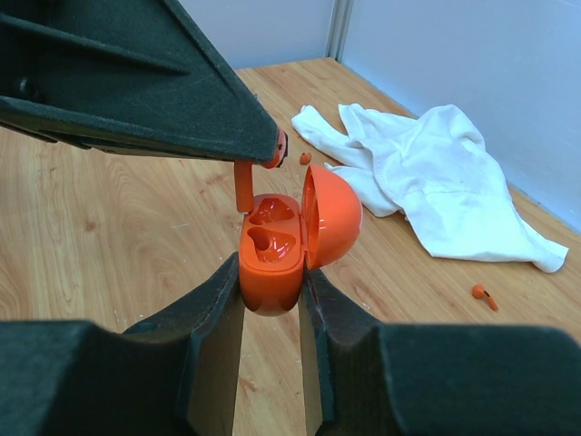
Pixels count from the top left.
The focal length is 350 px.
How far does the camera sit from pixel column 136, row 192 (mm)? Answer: I'd say 465 millimeters.
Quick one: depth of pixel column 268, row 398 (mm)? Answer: Somewhere near 305 millimeters.
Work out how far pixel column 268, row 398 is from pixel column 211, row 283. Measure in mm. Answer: My estimate is 241 millimeters.
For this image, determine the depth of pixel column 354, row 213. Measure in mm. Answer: Its depth is about 107 millimeters.
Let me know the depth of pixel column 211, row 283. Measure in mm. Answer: Close to 107 millimeters.
